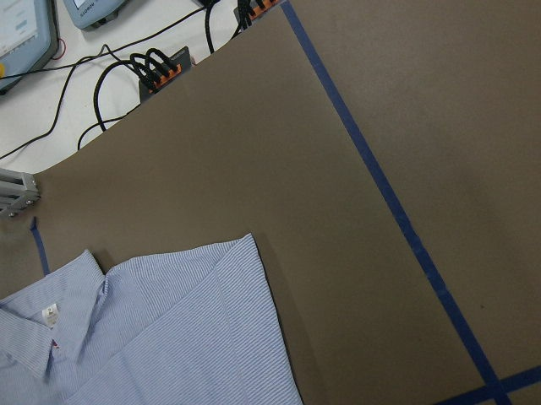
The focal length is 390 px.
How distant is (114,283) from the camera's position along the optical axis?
1.413 feet

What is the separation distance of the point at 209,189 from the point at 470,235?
0.25 meters

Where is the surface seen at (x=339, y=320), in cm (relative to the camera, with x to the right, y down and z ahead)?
(5.9, 10.4, 34.2)

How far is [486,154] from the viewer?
0.32m

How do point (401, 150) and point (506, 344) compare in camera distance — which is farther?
point (401, 150)

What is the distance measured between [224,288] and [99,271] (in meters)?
0.15

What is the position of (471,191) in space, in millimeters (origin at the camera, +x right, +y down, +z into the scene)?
(162, -8, 318)

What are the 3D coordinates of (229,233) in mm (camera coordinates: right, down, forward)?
(-42, 32, 394)

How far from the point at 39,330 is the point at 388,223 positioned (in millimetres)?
419

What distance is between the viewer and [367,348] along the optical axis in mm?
329

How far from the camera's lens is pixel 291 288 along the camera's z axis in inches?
14.28

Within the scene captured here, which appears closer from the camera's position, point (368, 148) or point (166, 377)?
point (368, 148)

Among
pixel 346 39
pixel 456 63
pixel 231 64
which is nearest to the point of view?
pixel 456 63

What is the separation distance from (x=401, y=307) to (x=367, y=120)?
0.17 m

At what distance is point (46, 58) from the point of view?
2.212 ft

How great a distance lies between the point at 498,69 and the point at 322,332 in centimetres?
26.8

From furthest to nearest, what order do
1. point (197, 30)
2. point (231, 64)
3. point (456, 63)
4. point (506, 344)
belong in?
point (197, 30)
point (231, 64)
point (456, 63)
point (506, 344)

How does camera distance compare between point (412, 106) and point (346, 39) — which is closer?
point (412, 106)

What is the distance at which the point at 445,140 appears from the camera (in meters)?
0.33

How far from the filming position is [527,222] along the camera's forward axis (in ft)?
0.98

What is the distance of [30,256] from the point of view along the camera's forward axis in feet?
1.61

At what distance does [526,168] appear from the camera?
0.30 meters

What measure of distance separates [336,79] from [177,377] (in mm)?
331
